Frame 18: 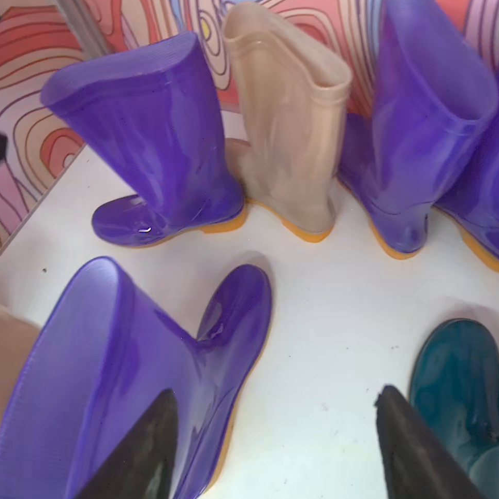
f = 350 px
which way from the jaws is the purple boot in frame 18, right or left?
Right.
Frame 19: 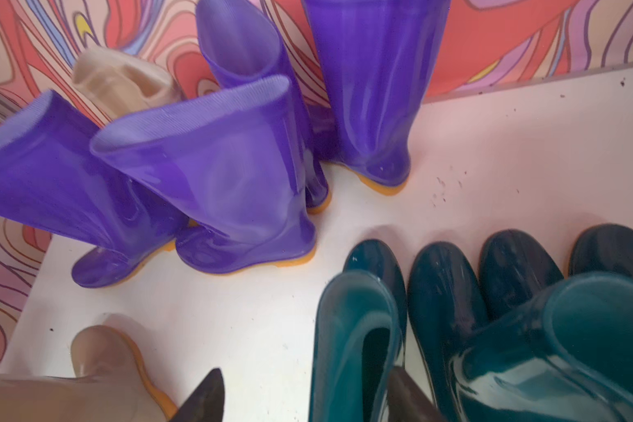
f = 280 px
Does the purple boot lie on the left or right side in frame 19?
Left.
